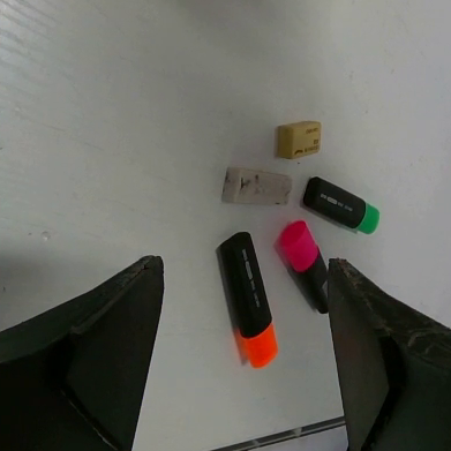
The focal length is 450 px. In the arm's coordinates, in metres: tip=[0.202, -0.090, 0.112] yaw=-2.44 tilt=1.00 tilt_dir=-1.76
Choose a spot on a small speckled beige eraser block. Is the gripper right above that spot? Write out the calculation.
Small speckled beige eraser block: at (247, 186)
Where the gripper would land: (81, 208)
Offset right in the picture ≈ 0.101 m
Offset up in the picture ≈ -0.008 m (as if seen from straight overhead; perspective puts the point's pixel above the landing spot)
Picture right, in the arm's axes = (cos(yaw), sin(yaw)) = (cos(-2.44), sin(-2.44)) = (-0.764, -0.645)
Picture up, in the arm's axes = (-sin(yaw), cos(yaw)) = (0.645, -0.764)
Move = offset right × picture right + offset up × picture up = 0.101 × (-0.764, -0.645) + (-0.008) × (0.645, -0.764) = (-0.082, -0.059) m
Target = tip + move = (0.202, -0.090) + (-0.082, -0.059) = (0.120, -0.149) m
Length of the move = √((-0.082)² + (-0.059)²) = 0.101 m
Lined up (within 0.02 m)? 0.101 ≥ 0.02, so no
